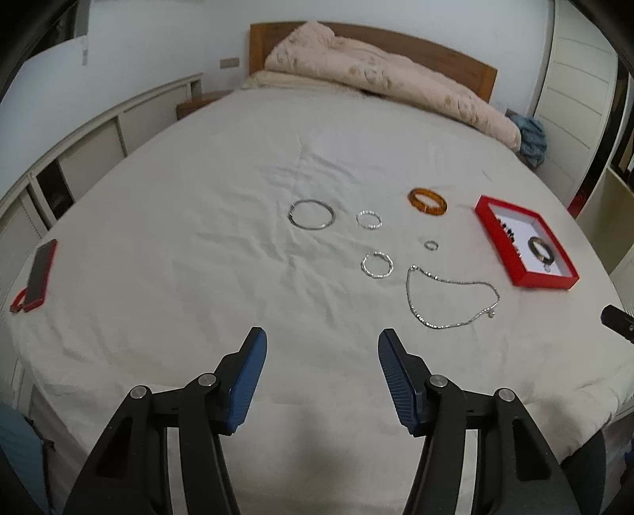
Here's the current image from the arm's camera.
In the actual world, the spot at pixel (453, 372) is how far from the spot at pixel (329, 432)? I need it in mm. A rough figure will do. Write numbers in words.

one hundred forty millimetres

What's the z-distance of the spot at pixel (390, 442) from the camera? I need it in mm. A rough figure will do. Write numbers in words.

one hundred sixty-nine millimetres

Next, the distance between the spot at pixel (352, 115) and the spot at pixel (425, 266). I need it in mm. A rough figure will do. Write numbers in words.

seven hundred thirty millimetres

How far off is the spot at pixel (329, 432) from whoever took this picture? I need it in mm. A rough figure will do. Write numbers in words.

one hundred seventy-four millimetres

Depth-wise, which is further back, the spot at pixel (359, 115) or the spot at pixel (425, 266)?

the spot at pixel (359, 115)

